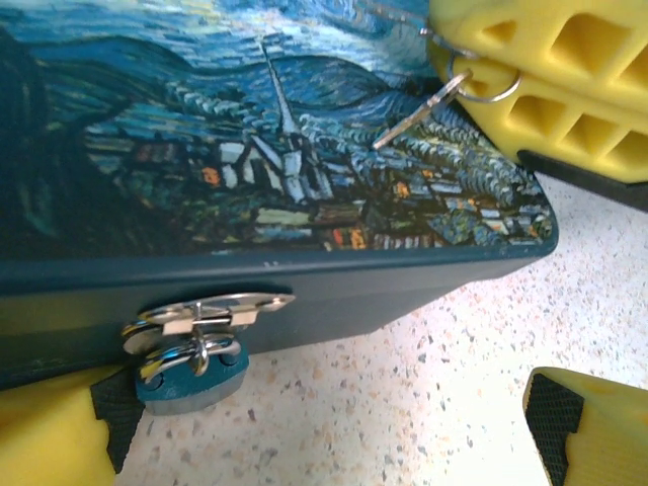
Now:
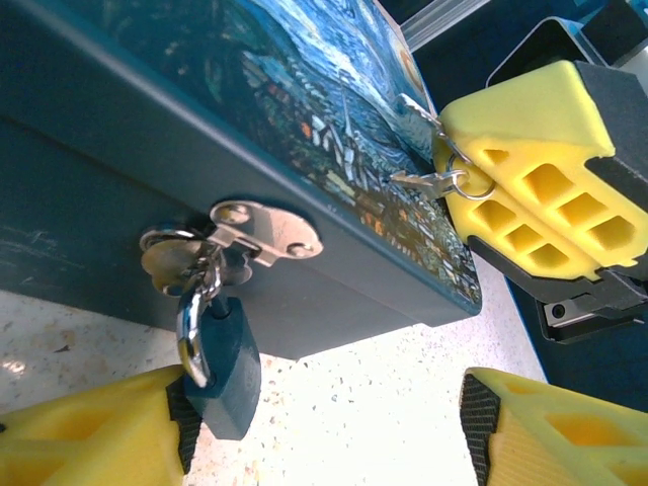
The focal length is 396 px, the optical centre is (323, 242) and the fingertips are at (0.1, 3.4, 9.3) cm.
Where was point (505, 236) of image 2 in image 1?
[566, 138]
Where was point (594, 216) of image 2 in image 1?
out of view
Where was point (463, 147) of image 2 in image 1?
[453, 38]
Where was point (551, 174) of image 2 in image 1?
[594, 26]
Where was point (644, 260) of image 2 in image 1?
out of view
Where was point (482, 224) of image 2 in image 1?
[528, 131]
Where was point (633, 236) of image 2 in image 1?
out of view
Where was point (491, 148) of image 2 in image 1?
[491, 24]
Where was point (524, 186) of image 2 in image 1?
[558, 60]
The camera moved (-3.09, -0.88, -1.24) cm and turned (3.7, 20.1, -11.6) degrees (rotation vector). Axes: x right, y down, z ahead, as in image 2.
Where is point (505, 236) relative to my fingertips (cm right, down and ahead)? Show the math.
In image 1: (566, 138)
Lens distortion: small
Without the rotation = (566, 138) rotated by (-3.7, -20.1, 11.6) degrees = (413, 208)
Disparity in x = 413 - 505 = -92 px
Pixels from centre = 413 - 323 = 90 px
Depth = (focal length * move right - pixels from centre * move ahead) / disparity = (396 * (-3.09) - 90 * (-1.24)) / (-92) = (-1223.64 - (-111.6)) / (-92) = -1112.04 / (-92) = 12.1 cm
Right of the camera = (x - centre x) * depth / focal length = (505 - 323) * 12.1 / 396 = 5.6 cm
Down from the camera = (y - centre y) * depth / focal length = (236 - 242) * 12.1 / 396 = -0.2 cm
From the fingertips = (right, down, depth) - fingertips = (5.6, -0.2, 12.1) - (0.1, 3.4, 9.3) = (5.5, -3.6, 2.8) cm
Between the fingers? no
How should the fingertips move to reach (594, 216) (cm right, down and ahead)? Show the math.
In image 1: out of view, so can't triangulate
Depth by eye: about 10.2 cm
Right of the camera = (x - centre x) * depth / focal length = (594 - 323) * 10.2 / 396 = 7.0 cm
Down from the camera = (y - centre y) * depth / focal length = (216 - 242) * 10.2 / 396 = -0.7 cm
From the fingertips = (right, down, depth) - fingertips = (7.0, -0.7, 10.2) - (0.1, 3.4, 9.3) = (6.9, -4.1, 0.9) cm
Between the fingers? no
